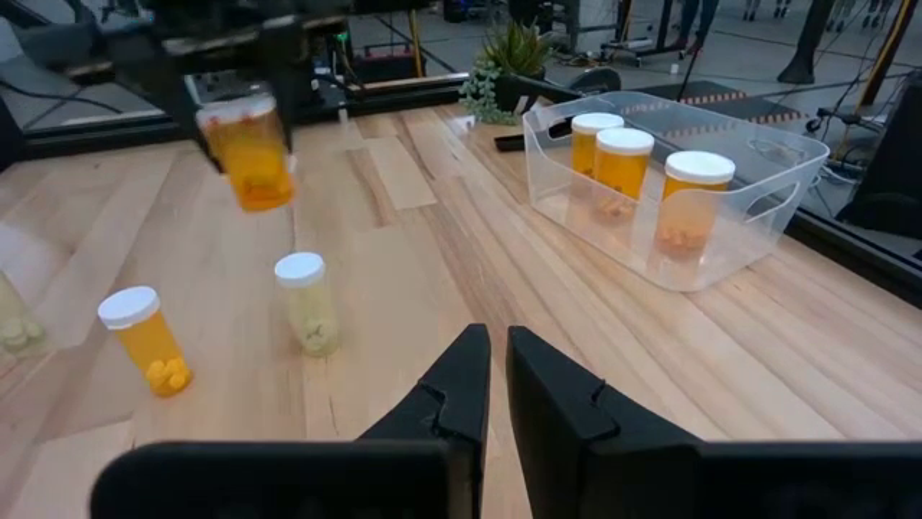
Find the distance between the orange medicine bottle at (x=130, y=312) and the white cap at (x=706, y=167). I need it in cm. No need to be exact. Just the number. 37
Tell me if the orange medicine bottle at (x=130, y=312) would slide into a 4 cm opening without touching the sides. Yes.
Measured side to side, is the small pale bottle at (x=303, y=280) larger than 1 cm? Yes.
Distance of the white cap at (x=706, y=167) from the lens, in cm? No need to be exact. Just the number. 33
